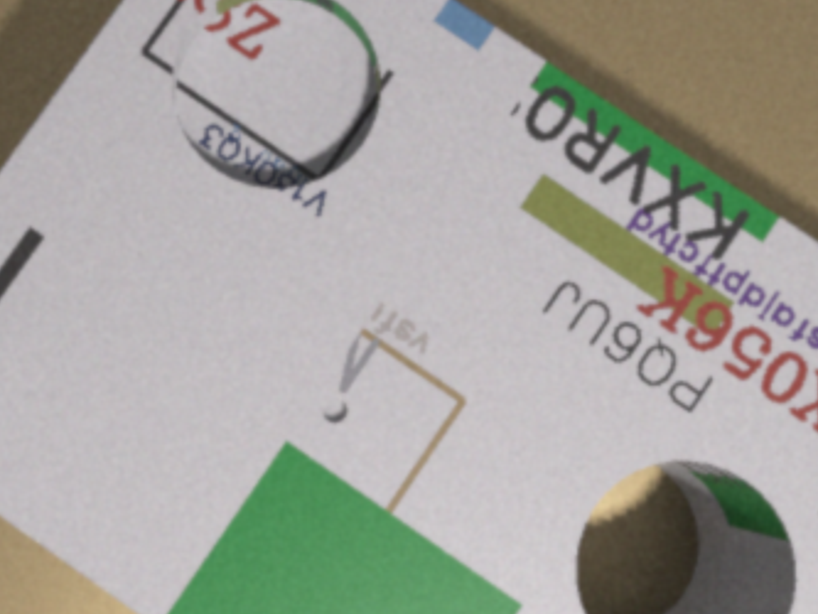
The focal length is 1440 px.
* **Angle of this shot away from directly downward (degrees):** 6
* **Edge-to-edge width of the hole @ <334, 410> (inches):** 0.2
